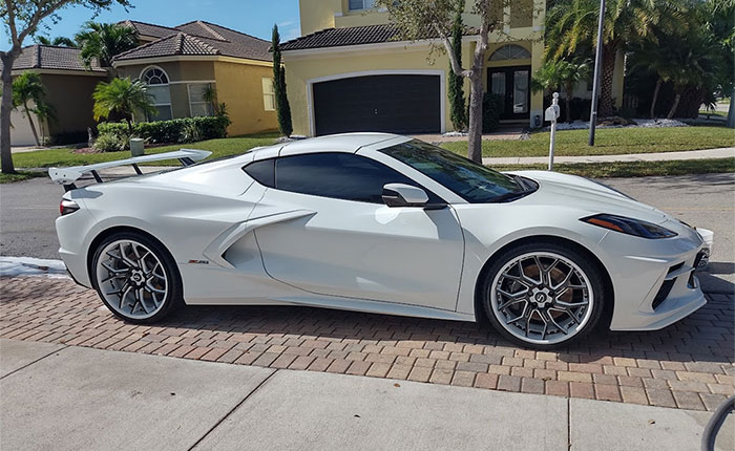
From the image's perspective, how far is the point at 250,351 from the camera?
4.01 m

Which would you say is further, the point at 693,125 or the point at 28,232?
the point at 693,125

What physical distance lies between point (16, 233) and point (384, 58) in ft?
53.1

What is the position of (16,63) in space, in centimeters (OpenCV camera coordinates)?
(-1942, -897, 3039)

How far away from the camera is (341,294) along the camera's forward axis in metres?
4.14

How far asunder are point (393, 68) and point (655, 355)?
1979 centimetres

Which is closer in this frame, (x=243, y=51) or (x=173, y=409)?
(x=173, y=409)

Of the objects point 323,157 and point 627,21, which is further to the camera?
point 627,21

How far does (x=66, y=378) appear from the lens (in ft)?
12.3

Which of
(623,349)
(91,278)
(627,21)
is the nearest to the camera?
(623,349)

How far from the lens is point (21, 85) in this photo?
88.6 feet

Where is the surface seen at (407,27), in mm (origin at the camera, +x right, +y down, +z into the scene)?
(926, -4532, 12586)

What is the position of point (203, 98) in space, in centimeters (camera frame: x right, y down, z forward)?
(-773, -601, 2588)

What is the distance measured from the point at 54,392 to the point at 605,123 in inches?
865

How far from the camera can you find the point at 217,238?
4.29m

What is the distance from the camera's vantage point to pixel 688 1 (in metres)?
20.1

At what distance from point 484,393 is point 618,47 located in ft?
72.0

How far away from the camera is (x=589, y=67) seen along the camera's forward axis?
70.5 ft

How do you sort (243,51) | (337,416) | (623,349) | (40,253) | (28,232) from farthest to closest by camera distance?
1. (243,51)
2. (28,232)
3. (40,253)
4. (623,349)
5. (337,416)

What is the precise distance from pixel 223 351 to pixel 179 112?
2383 cm

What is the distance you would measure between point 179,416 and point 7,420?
1042mm

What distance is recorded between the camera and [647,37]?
2028 cm

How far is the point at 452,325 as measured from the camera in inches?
168
